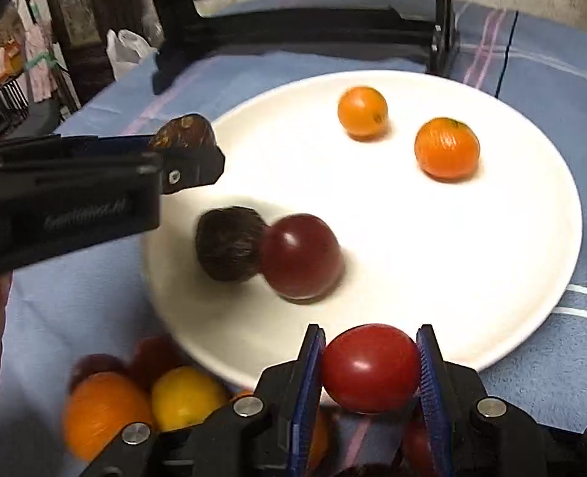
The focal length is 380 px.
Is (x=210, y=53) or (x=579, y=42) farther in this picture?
(x=210, y=53)

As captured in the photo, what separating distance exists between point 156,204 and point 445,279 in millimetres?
145

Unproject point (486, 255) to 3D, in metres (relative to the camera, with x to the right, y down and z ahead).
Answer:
(0.104, 0.010, 0.187)

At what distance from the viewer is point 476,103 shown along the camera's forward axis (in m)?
0.24

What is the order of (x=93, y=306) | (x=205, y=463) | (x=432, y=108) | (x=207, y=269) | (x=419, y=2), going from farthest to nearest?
(x=419, y=2)
(x=432, y=108)
(x=93, y=306)
(x=207, y=269)
(x=205, y=463)

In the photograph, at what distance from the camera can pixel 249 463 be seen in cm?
6.6

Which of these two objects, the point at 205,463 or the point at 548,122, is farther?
the point at 548,122

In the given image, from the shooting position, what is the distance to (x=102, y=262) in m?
0.27

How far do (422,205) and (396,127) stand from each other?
0.08 m

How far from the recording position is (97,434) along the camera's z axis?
0.12 metres

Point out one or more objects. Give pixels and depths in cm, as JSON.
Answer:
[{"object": "dark red plum", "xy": [302, 256], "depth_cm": 17.4}, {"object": "dark wrinkled fruit", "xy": [231, 243], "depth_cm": 20.3}, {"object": "red tomato", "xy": [371, 367], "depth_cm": 10.2}]

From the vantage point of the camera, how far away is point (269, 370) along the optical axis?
3.84 inches

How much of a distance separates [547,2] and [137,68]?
37.52 inches

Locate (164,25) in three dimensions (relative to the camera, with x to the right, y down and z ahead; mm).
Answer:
(-184, -275, 426)

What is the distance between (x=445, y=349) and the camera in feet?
0.49

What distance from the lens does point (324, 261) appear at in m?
0.18

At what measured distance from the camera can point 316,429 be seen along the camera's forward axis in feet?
0.46

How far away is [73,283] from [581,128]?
0.43 metres
